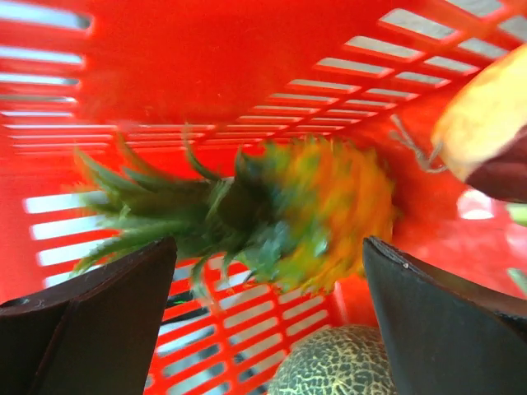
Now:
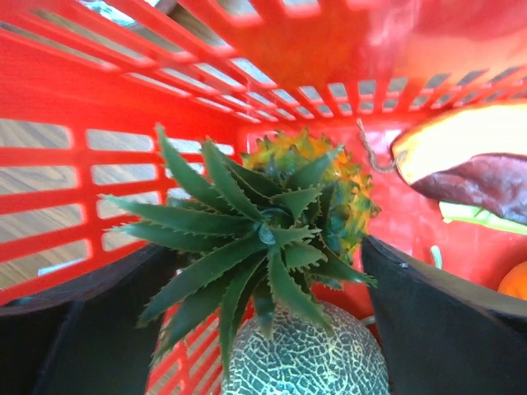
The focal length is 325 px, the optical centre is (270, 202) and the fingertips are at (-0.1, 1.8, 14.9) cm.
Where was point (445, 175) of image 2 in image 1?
[500, 165]
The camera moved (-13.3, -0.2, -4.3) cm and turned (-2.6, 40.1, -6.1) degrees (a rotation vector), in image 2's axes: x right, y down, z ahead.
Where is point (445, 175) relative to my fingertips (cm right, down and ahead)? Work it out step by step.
In image 1: (500, 165)
Lens distortion: small
With the camera's turn undone = (500, 165) rotated by (2.6, -40.1, 6.1) degrees = (246, 167)
Shift in x = 246 - 445 = -199 px
Pixels from centre = 246 - 270 = -24 px
Depth = (focal length * move right - pixels from centre * move ahead) / shift = (325 * (-13.3) - (-24) * (-4.3)) / (-199) = (-4322.5 - 103.2) / (-199) = -4425.7 / (-199) = 22.2 cm
Right of the camera ~ 12.1 cm
Down from the camera ~ -1.9 cm
From the fingertips = (right, down, depth) - fingertips = (12.1, -1.9, 22.2) - (-0.1, 1.8, 14.9) = (12.2, -3.7, 7.3) cm
Would the fingertips close on that exact spot? no
